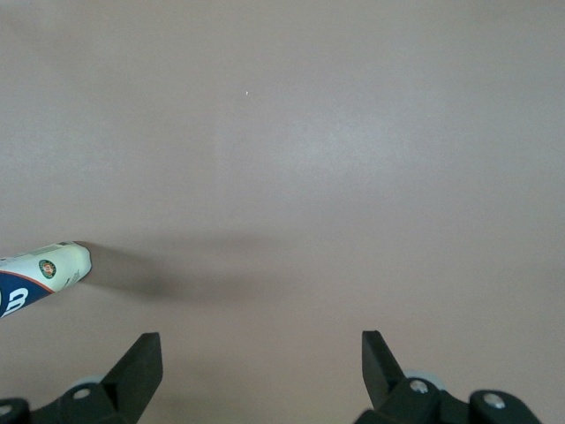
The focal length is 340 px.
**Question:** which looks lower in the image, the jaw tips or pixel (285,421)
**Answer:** Pixel (285,421) is lower in the image.

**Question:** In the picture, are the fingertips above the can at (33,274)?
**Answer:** No.

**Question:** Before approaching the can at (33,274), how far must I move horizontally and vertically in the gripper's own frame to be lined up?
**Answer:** Aligning the claw with the can at (33,274) in the end effector's frame takes 30.9 cm to the left and 5.0 cm down.

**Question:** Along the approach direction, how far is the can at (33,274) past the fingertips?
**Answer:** The approach depth from the fingertips to the can at (33,274) is about 27.0 cm.

